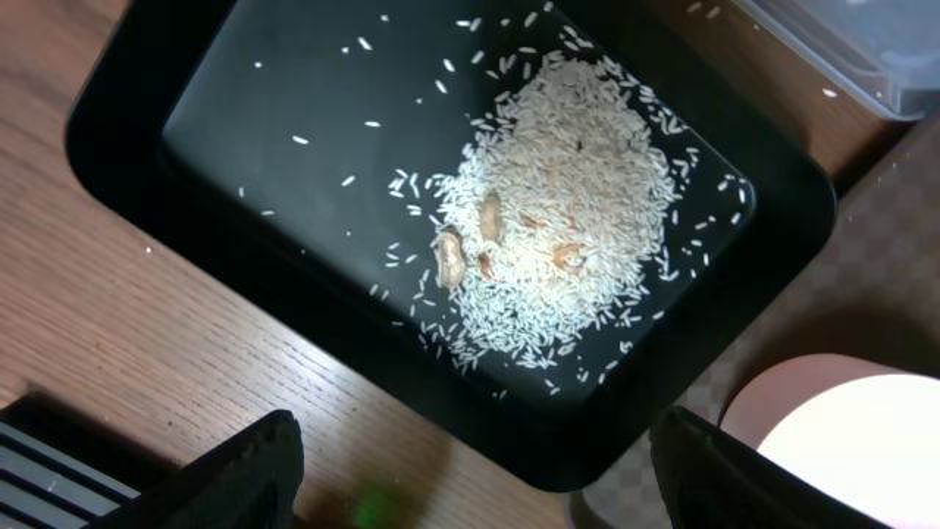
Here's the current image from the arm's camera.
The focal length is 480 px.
**How deep is the black tray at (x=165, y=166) relative to the fingertips, in the gripper's pointing direction? (in m) A rough figure will do. Tell me briefly.**
Approx. 0.15 m.

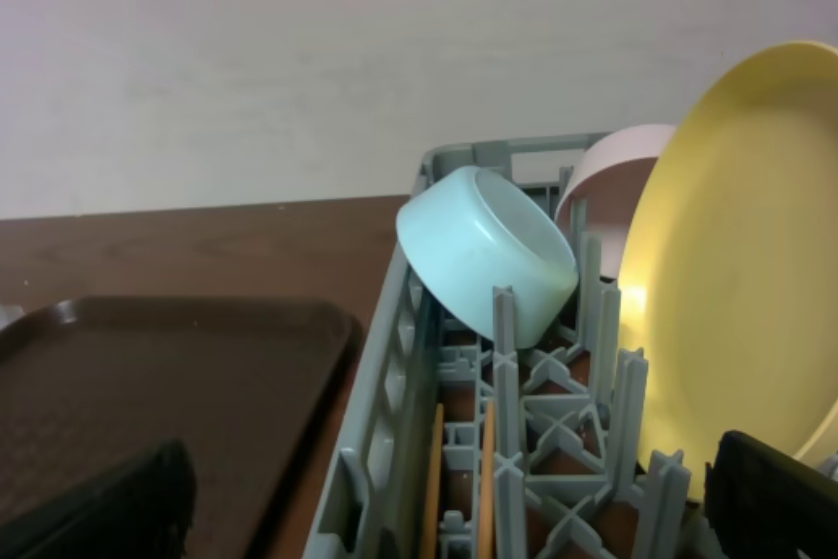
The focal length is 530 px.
**How deep is the yellow plate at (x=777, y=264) relative to the fingertips, in the gripper's pointing direction? (in m) A rough figure will do. Tell me briefly.**
Approx. 0.13 m.

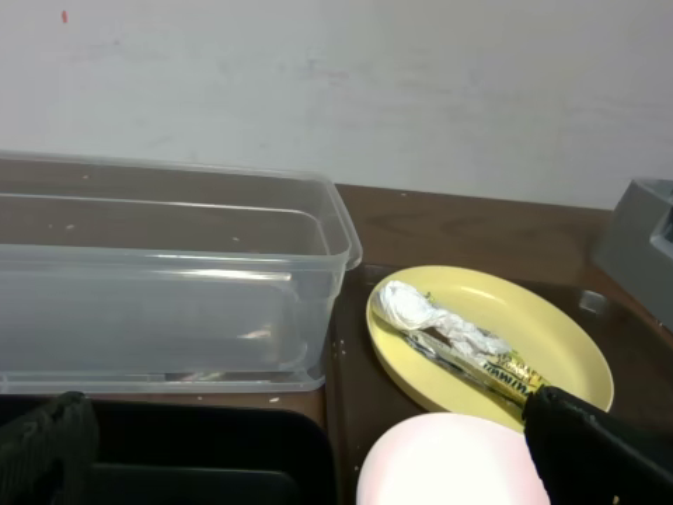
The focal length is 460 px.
**How deep is the dark brown serving tray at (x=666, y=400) relative to the fingertips, in the gripper's pointing direction? (in m) A rough figure will do. Tell me briefly.**
Approx. 0.19 m.

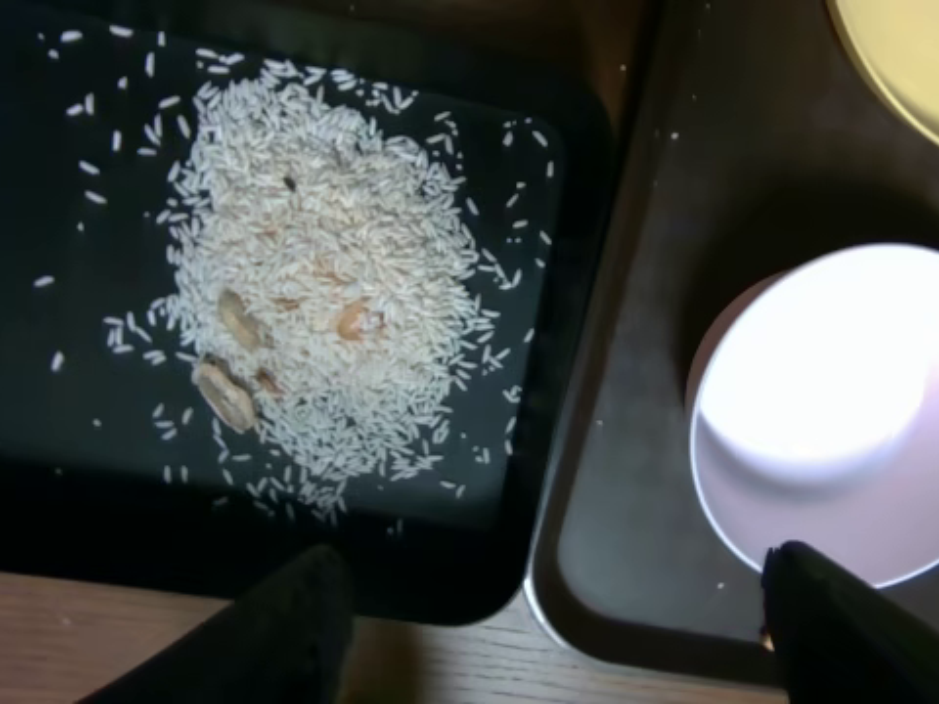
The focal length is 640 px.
**How deep is the black tray at (x=59, y=507) relative to the fingertips, in the gripper's pointing direction? (in m) A rough figure will do. Tell me briefly.**
Approx. 0.11 m.

